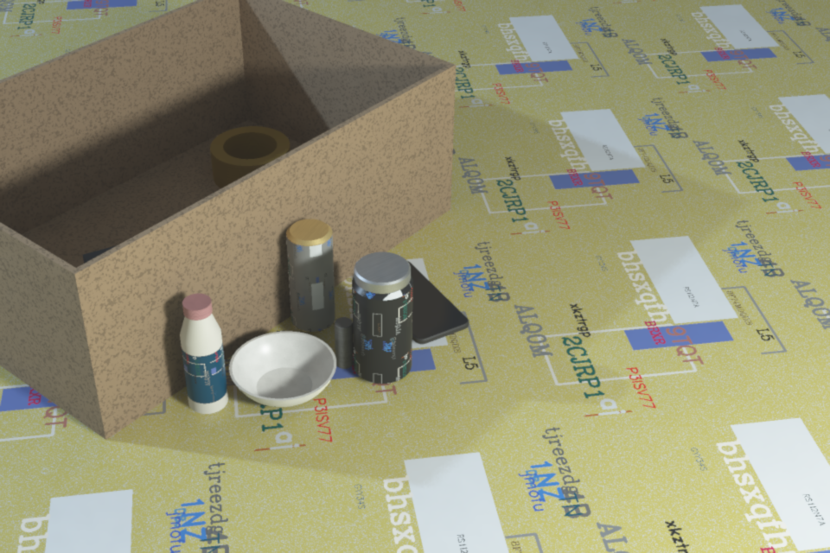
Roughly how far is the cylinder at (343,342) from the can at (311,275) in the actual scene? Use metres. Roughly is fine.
0.1 metres
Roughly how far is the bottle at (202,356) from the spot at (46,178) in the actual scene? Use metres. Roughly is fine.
0.5 metres
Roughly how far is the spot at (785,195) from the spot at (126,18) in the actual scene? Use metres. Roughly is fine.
1.2 metres
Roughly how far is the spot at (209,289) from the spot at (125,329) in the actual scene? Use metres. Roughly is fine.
0.1 metres
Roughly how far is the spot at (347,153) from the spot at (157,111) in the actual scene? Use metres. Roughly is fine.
0.4 metres
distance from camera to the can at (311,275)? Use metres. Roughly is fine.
1.4 metres
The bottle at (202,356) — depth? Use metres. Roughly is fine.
1.3 metres
